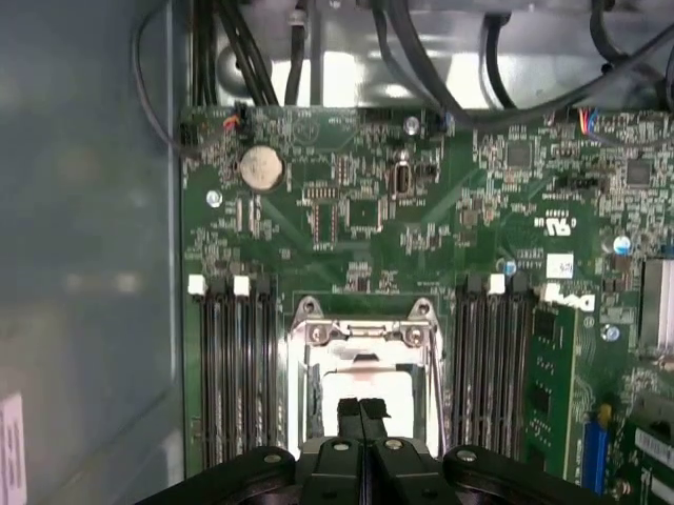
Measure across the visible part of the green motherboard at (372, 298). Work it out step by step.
Actual size ≈ 22.0 cm
Edges: (187, 296), (659, 302)
Size in the image = √((659 - 187)² + (302 - 296)²) = 472 px
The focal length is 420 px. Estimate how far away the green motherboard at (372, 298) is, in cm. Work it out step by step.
Depth = focal length · actual size / size in the image = 420 · 22.0 / 472 = 19.6 cm
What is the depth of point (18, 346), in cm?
10.4
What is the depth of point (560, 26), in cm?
20.8
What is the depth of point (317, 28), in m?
0.21
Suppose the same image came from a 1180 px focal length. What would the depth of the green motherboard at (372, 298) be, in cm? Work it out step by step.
Depth = focal length · actual size / size in the image = 1180 · 22.0 / 472 = 55.0 cm
